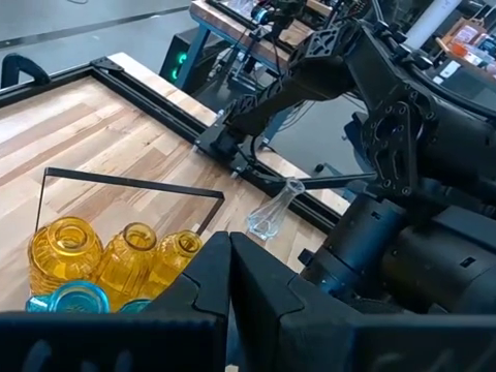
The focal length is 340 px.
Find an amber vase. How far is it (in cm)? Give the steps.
Location: (65, 252)
Edge pixels: (30, 263), (100, 243)
Size in the image = sqrt((100 - 30)^2 + (263 - 243)^2) = 73 px
Physical size: about 6.8 cm
Distance from the camera = focal length * physical size / size in the image = 340 * 6.8 / 73 = 31.7 cm
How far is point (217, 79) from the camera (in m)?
2.841
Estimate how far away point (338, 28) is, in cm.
37.8
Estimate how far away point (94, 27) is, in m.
3.011
